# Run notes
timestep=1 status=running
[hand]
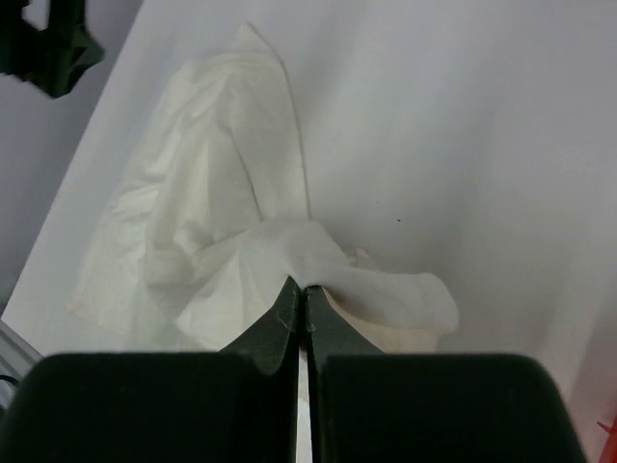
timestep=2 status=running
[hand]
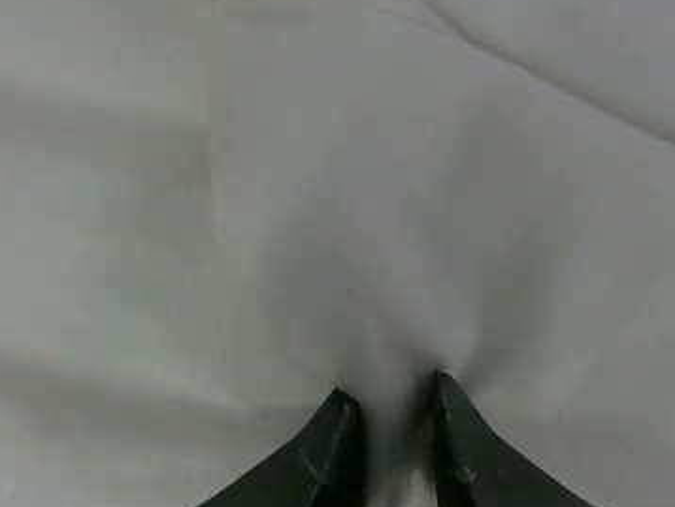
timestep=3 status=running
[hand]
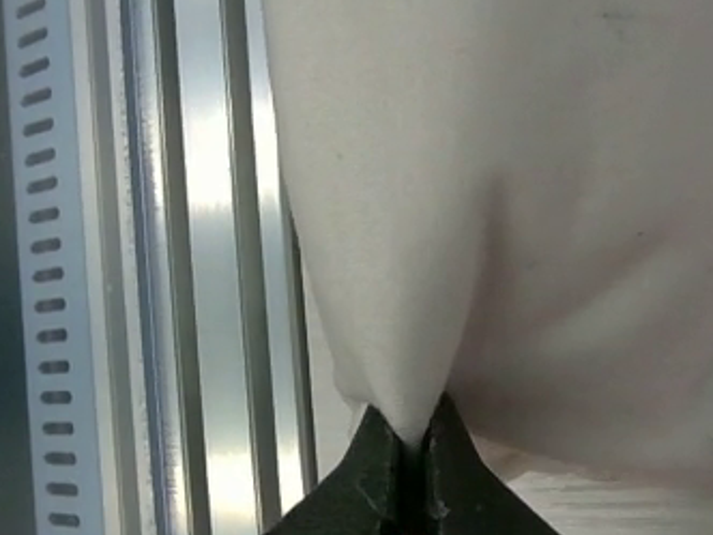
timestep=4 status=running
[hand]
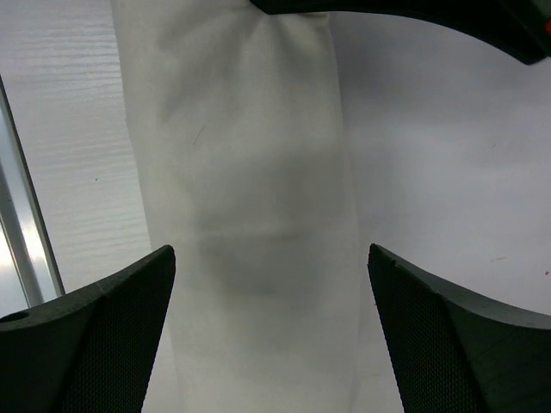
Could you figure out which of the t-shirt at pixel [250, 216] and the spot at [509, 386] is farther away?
The t-shirt at pixel [250, 216]

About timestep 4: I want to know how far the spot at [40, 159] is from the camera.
Approximately 8in

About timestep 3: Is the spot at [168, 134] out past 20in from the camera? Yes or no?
No

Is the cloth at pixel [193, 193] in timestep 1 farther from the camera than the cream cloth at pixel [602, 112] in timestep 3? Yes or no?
Yes

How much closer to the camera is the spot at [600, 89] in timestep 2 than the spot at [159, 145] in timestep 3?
6in

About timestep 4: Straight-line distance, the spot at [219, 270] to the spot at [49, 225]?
Approximately 4in

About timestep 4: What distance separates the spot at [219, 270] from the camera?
Approximately 9in

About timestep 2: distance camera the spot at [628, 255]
Approximately 6in

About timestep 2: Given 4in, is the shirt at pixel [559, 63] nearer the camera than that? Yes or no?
No

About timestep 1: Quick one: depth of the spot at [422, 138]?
Approximately 15in

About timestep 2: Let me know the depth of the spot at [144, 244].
Approximately 6in

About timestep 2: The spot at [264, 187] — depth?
Approximately 5in

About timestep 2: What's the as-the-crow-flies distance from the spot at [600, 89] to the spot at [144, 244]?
Approximately 4in

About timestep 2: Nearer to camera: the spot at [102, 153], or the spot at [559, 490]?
The spot at [559, 490]

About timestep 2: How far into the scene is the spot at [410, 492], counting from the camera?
Approximately 6in

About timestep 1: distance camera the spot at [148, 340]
Approximately 18in

